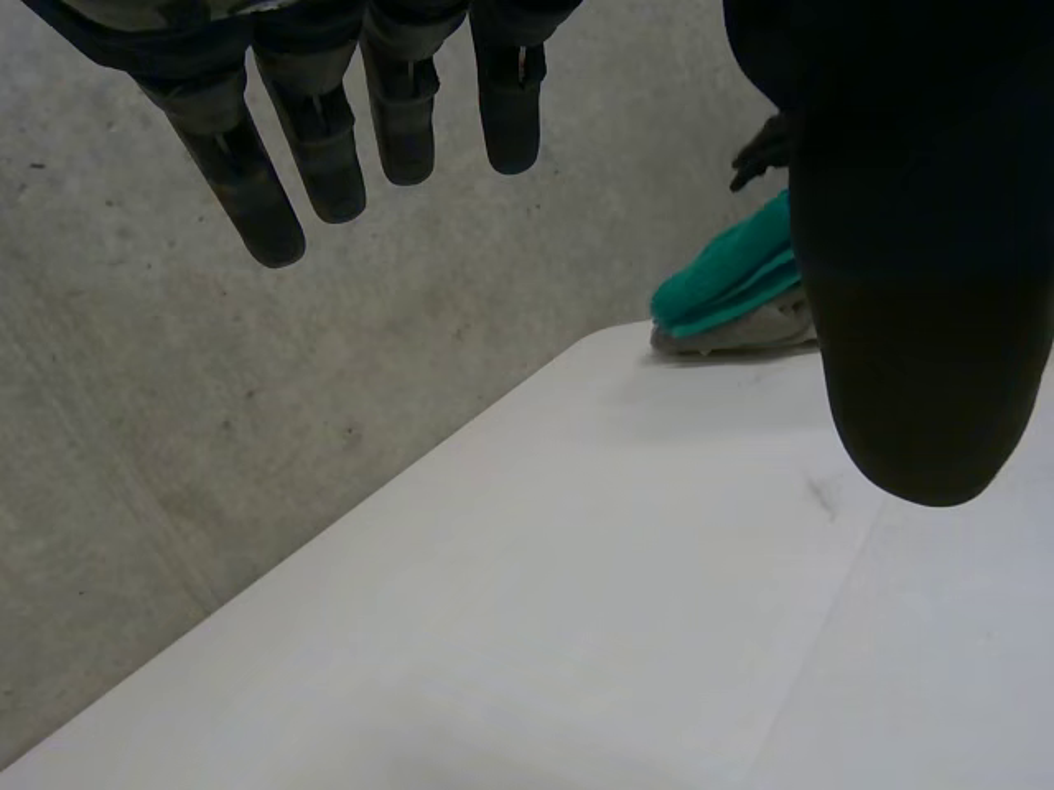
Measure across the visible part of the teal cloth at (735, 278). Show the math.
Actual size ~ 7.7 cm
Edge pixels: (711, 242), (755, 308)
Size in the image = sqrt((755 - 711)**2 + (308 - 242)**2) = 79 px
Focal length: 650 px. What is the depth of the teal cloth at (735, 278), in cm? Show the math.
Distance = focal length * actual size / size in the image = 650 * 7.7 / 79 = 63.4 cm
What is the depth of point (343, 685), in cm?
42.3
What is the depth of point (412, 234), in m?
0.810
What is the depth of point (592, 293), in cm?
103.7
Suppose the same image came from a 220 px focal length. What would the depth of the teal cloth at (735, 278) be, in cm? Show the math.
Distance = focal length * actual size / size in the image = 220 * 7.7 / 79 = 21.4 cm
